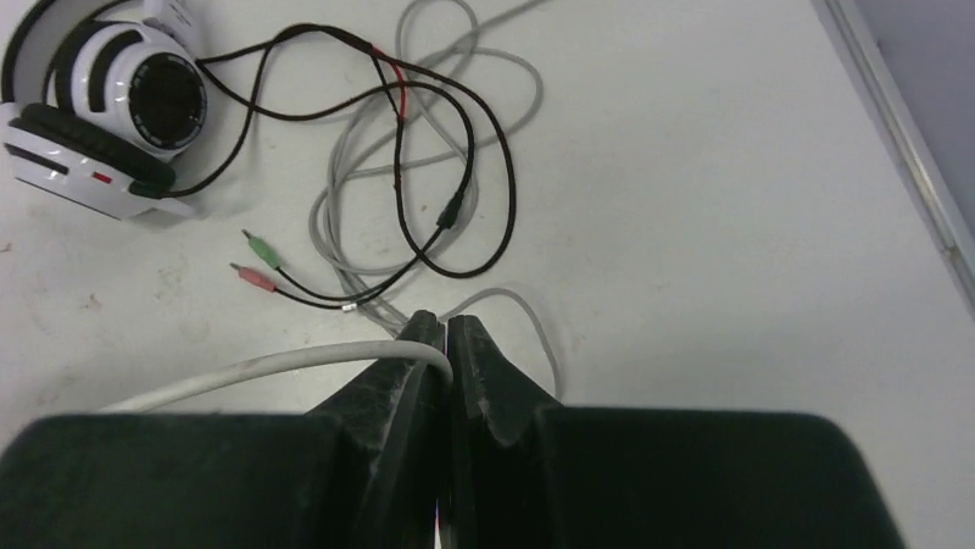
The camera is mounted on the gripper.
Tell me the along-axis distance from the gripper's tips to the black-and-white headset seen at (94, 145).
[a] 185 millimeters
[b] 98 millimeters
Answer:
[a]
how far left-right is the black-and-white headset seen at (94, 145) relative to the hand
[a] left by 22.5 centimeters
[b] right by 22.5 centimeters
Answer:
[a]
